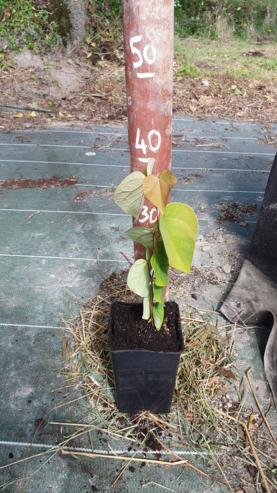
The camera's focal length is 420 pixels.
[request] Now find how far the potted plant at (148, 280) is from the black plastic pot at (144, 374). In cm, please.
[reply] My estimate is 14.9 cm.
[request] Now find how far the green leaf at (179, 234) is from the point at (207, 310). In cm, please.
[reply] My estimate is 42.1 cm.
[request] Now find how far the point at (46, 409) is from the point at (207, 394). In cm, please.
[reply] My estimate is 26.0 cm.
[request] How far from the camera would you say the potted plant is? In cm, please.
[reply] The camera is 56.5 cm from the potted plant.
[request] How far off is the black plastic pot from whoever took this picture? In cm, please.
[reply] The camera is 61.5 cm from the black plastic pot.
